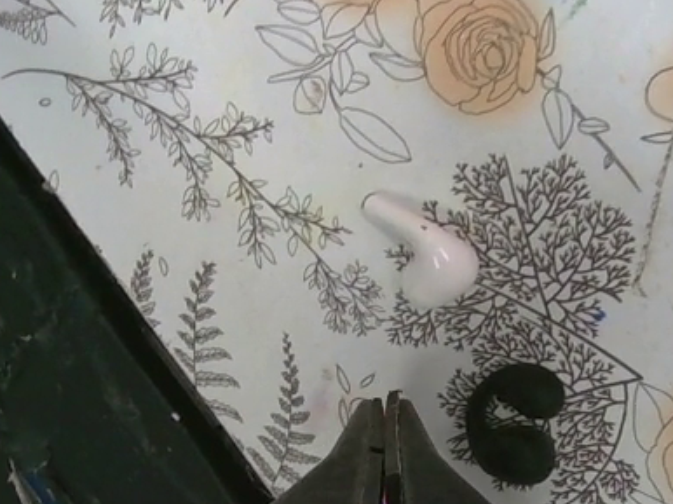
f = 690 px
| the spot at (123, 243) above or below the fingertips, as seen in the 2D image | above |
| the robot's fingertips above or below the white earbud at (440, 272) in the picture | below |
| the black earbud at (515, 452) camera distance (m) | 0.15 |
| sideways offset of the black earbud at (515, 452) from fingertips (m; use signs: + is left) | -0.03 |
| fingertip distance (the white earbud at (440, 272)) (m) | 0.03 |
